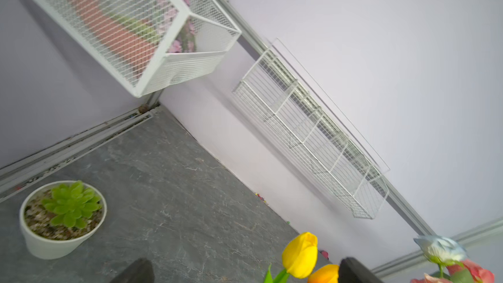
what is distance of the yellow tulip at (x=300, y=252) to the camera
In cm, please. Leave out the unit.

20.1

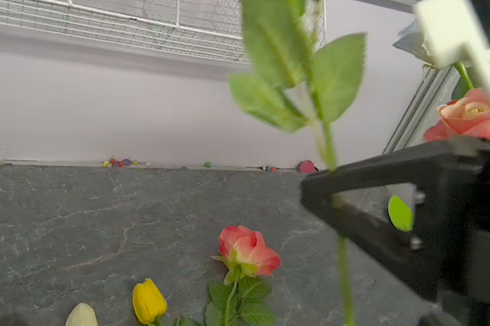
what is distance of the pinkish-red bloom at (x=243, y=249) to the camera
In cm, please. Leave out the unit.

56.6

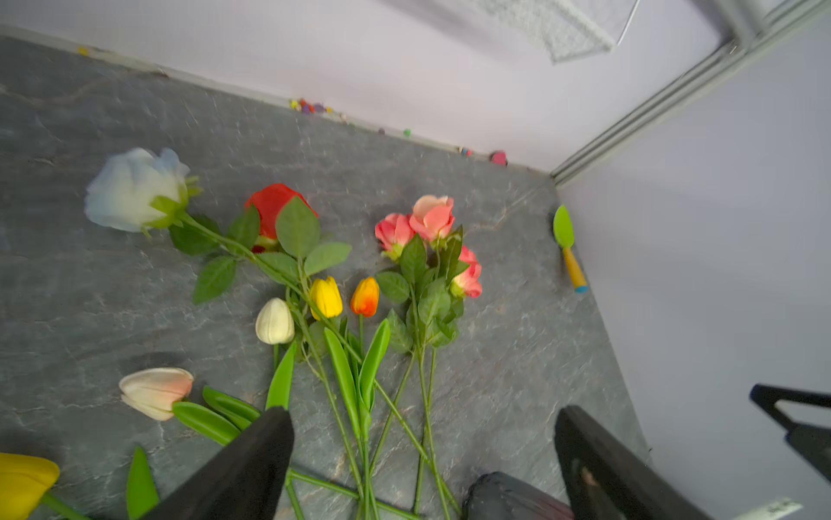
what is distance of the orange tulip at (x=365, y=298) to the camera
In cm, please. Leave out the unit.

35.4

